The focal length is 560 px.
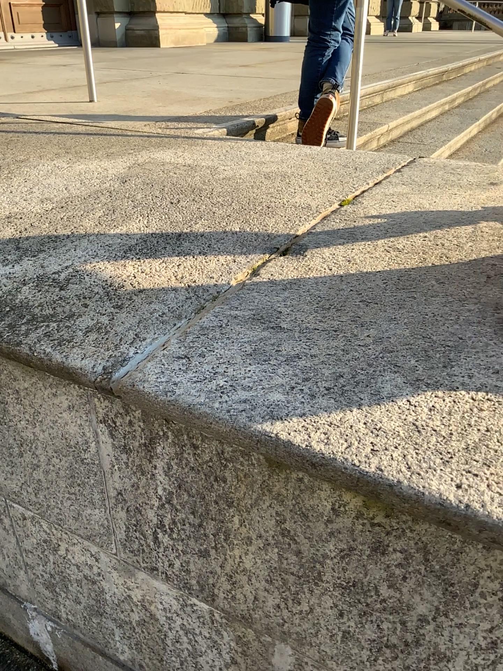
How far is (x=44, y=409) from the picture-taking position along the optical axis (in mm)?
1022

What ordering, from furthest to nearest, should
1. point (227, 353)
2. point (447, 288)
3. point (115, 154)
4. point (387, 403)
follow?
point (115, 154)
point (447, 288)
point (227, 353)
point (387, 403)

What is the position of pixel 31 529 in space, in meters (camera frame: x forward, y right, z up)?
(1.27, -0.50, -0.46)

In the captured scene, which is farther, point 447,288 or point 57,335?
point 447,288

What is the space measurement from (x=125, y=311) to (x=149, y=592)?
2.08 ft

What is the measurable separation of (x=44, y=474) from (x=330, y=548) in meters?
0.63

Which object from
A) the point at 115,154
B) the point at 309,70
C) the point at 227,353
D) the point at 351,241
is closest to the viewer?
the point at 227,353

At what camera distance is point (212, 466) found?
2.80ft

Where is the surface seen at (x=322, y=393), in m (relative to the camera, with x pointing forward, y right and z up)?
(0.65, 0.08, -0.08)

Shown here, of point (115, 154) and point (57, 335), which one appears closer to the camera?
point (57, 335)

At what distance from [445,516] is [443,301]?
397 millimetres

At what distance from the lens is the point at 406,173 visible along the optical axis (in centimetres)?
153

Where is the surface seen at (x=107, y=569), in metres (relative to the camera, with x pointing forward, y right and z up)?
(1.17, -0.30, -0.51)

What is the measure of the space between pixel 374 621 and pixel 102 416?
0.53m

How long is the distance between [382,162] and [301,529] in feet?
3.88

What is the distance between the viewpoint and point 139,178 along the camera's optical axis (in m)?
1.45

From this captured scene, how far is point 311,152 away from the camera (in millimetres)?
1792

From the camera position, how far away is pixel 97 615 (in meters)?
1.31

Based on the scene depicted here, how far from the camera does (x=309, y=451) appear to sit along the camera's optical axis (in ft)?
1.87

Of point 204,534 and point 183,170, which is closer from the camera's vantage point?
point 204,534

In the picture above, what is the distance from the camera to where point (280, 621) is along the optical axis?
94cm

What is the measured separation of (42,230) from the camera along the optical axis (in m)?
1.13

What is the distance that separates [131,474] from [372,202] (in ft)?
2.59
